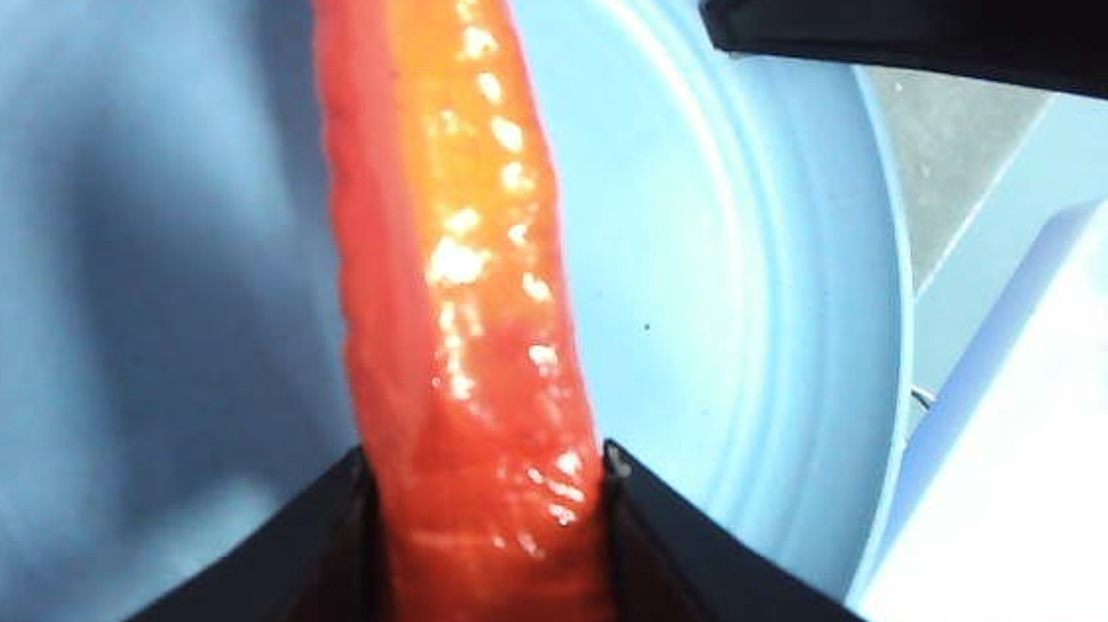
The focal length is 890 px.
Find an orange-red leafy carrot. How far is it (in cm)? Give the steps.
Location: (447, 267)
Opposite edges: (342, 301), (566, 280)
Apparent span = sqrt((566 - 342)^2 + (301 - 280)^2) = 225 px
Physical span ≈ 3.0 cm
Distance = focal length * physical span / apparent span = 890 * 3.0 / 225 = 11.9 cm
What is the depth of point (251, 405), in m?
0.16
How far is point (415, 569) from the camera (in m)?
0.11
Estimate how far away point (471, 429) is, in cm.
11.0
